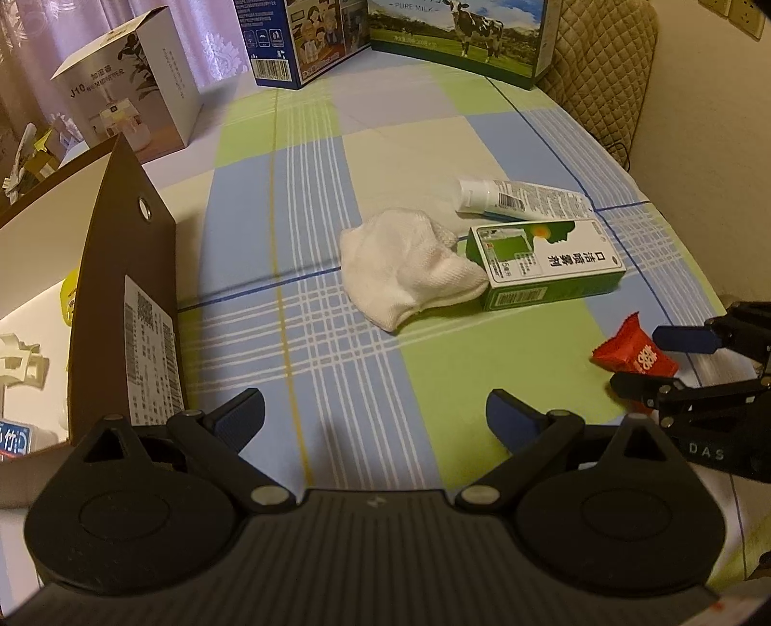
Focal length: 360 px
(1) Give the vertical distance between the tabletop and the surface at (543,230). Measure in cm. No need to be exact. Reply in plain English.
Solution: The surface at (543,230) is 3 centimetres above the tabletop.
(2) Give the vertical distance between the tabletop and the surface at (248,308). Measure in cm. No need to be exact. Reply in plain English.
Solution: Relative to the tabletop, the height of the surface at (248,308) is 0 centimetres.
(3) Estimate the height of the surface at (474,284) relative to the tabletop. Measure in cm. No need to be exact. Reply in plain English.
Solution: Measured up from the tabletop, the surface at (474,284) is at 4 centimetres.
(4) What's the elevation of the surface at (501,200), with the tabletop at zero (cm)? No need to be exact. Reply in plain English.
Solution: Relative to the tabletop, the height of the surface at (501,200) is 2 centimetres.
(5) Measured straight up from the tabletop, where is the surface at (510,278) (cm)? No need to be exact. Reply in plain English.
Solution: Relative to the tabletop, the height of the surface at (510,278) is 3 centimetres.
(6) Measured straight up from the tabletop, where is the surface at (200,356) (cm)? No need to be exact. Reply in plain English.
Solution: Relative to the tabletop, the height of the surface at (200,356) is 0 centimetres.
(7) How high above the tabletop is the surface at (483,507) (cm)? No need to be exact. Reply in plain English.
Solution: The surface at (483,507) is 14 centimetres above the tabletop.
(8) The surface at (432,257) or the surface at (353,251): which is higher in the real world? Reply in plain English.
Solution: The one that's higher is the surface at (432,257).
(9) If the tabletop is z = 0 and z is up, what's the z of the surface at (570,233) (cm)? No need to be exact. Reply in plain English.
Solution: The surface at (570,233) is 3 centimetres above the tabletop.
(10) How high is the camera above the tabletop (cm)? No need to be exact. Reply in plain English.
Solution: The lens's height over the tabletop is 21 centimetres.
